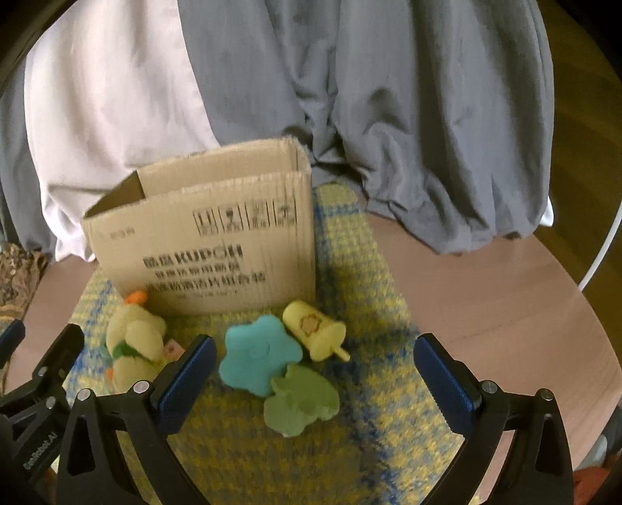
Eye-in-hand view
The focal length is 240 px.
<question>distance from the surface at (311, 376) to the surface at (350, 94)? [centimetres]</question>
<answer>34.4 centimetres</answer>
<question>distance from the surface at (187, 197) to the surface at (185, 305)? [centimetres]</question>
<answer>13.5 centimetres</answer>
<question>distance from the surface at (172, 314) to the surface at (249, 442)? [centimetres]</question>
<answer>17.3 centimetres</answer>
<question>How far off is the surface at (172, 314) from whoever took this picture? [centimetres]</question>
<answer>24.9 centimetres</answer>
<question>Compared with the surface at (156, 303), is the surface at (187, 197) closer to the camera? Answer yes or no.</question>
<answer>yes</answer>
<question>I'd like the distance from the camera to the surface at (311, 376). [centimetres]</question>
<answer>18.2 centimetres</answer>
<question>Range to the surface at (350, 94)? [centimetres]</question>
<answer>26.9 centimetres</answer>
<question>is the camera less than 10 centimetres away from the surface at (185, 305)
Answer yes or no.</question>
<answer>no</answer>
